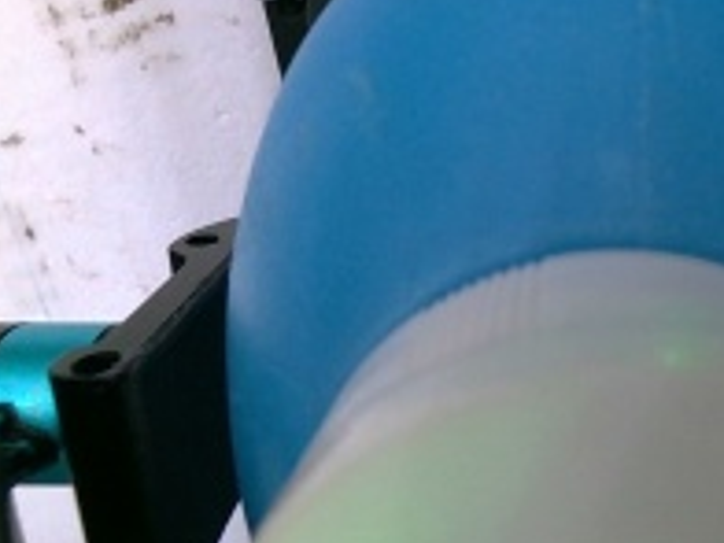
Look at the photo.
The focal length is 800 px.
Find which of the spot at pixel x=500, y=12 and the spot at pixel x=171, y=145 lies farther from the camera. Answer: The spot at pixel x=171, y=145.
Distance, the spot at pixel x=378, y=138 to the spot at pixel x=9, y=223? Don't use digits. Answer: Ten inches.
Please compute the straight-line distance between the spot at pixel x=681, y=46 and the spot at pixel x=212, y=208. Don't use digits. Answer: Nine inches.
Depth of the spot at pixel x=212, y=208 from the viewer? Don't use digits. Answer: Eleven inches.
Guess how far the spot at pixel x=227, y=42 is from the lens. Don't use digits. Answer: Eleven inches.
Looking at this photo, is the spot at pixel x=9, y=223 farther from the camera than the spot at pixel x=681, y=46? Answer: Yes.
